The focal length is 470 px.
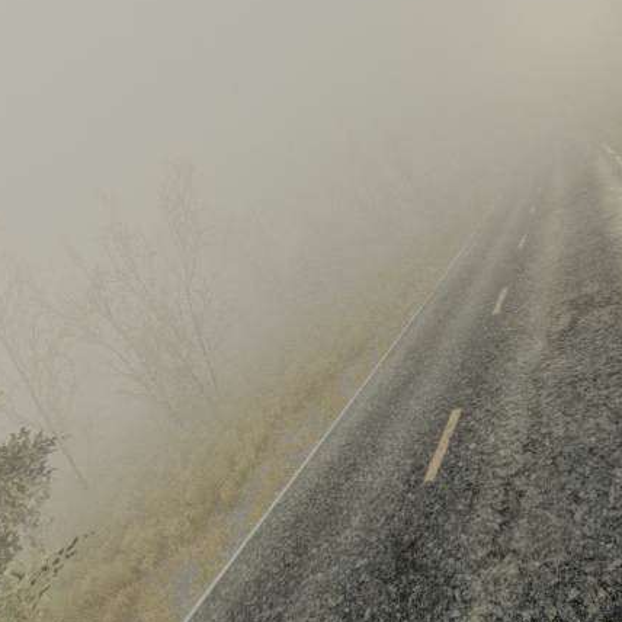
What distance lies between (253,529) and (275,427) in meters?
6.14

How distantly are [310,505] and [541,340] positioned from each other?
4.88m

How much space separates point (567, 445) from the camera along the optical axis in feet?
18.3

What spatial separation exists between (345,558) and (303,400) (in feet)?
28.3

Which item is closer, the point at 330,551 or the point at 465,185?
the point at 330,551

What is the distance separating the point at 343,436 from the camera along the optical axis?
9876 mm

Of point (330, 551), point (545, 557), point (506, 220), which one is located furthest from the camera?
point (506, 220)

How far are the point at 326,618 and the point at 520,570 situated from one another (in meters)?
2.14

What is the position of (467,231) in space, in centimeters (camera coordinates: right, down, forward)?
(958, -496, 2907)

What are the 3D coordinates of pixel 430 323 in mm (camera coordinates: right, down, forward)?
(3482, 326, 13937)

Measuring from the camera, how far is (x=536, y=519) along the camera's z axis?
4843 millimetres

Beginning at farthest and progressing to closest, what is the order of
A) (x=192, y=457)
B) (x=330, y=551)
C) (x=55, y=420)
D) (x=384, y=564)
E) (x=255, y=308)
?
1. (x=255, y=308)
2. (x=55, y=420)
3. (x=192, y=457)
4. (x=330, y=551)
5. (x=384, y=564)

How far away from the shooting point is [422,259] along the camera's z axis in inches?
1050

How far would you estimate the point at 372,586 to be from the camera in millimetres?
5265

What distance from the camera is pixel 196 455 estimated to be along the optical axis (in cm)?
1555

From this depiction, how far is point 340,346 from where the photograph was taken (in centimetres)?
1962

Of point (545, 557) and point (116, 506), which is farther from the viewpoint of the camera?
point (116, 506)

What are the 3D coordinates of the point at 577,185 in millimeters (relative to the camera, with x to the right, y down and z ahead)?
(11520, -5511, 20570)

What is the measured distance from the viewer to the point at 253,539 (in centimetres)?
811
